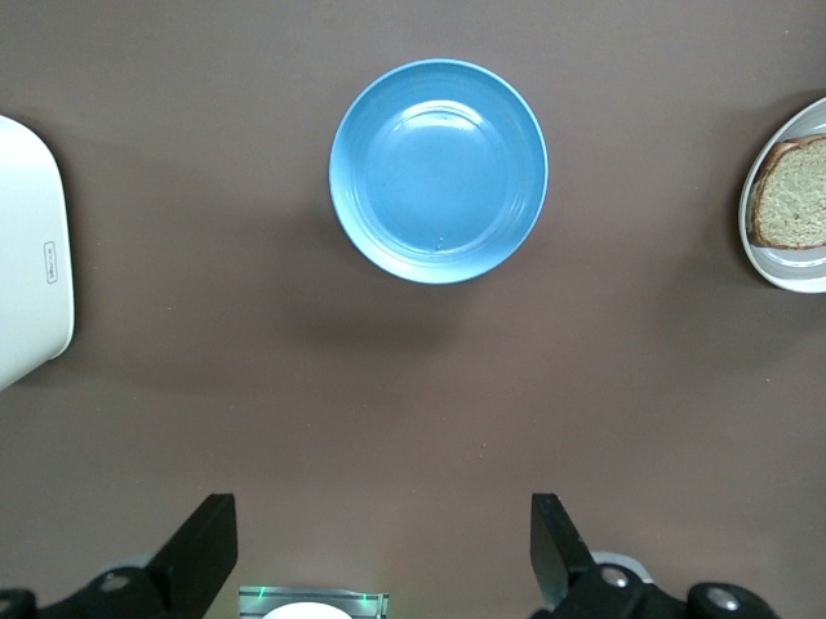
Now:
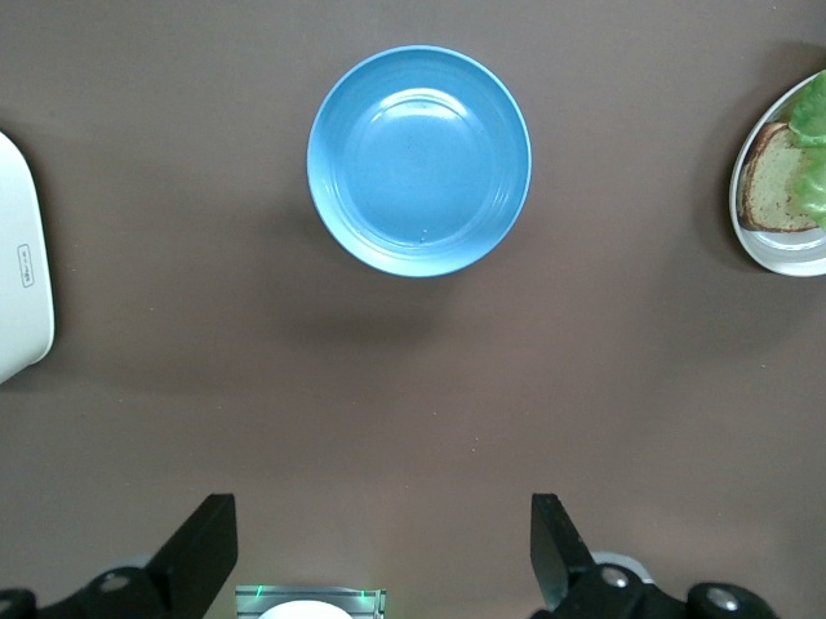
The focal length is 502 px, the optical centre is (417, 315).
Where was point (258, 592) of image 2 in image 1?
[261, 593]
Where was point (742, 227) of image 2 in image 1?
[751, 243]
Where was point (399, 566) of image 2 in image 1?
[403, 570]
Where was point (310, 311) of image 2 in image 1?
[325, 314]
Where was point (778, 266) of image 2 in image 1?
[784, 282]
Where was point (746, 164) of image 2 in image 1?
[756, 182]
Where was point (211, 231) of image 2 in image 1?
[231, 233]
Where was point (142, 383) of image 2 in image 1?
[157, 381]
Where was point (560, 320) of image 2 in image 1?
[570, 330]
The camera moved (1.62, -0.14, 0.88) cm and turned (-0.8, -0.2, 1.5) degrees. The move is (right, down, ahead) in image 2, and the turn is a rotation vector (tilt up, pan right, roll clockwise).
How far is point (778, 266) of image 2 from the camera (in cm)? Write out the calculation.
In image 1: (784, 282)
Lens distortion: small
Without the rotation = (784, 282) rotated by (0.8, 0.2, -1.5) degrees = (786, 265)
Parallax in x = 786 - 778 = 8 px, too small to triangulate
Depth ≈ 50.8 cm
